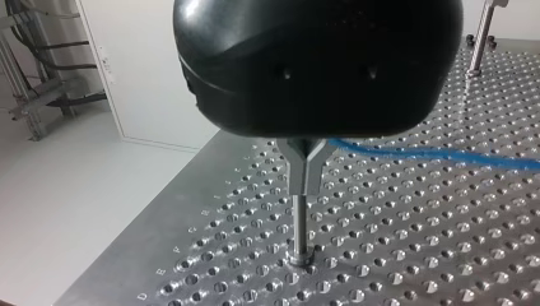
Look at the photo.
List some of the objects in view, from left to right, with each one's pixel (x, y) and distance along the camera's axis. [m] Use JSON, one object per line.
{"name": "metal frame", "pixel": [28, 101], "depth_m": 1.747}
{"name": "metal frame", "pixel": [36, 28], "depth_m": 1.752}
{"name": "white cabinet", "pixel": [133, 41], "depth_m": 1.462}

